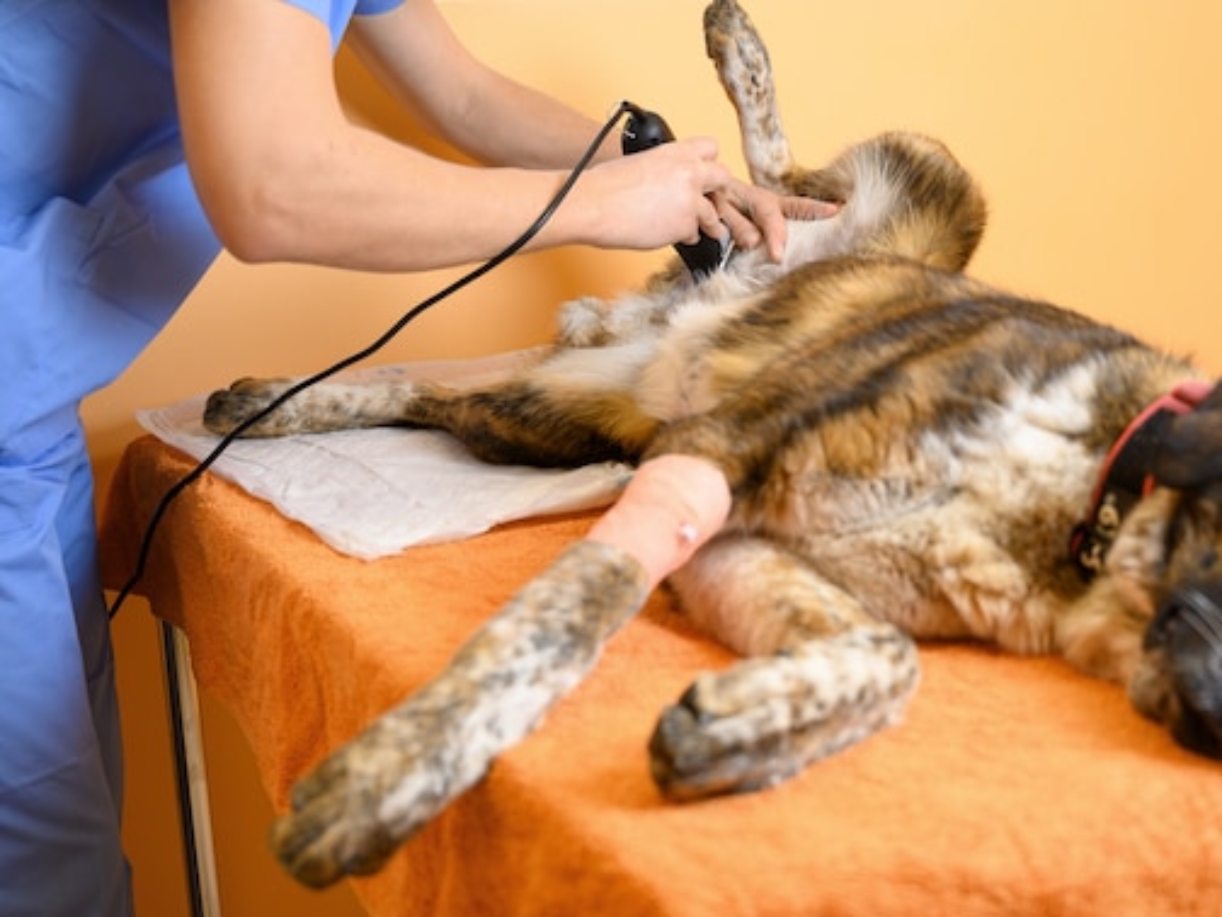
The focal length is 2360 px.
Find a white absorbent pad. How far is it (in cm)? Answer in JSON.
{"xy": [391, 471], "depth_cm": 246.7}
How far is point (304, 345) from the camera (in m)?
2.951
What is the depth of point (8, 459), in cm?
229.6
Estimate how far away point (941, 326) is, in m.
2.186
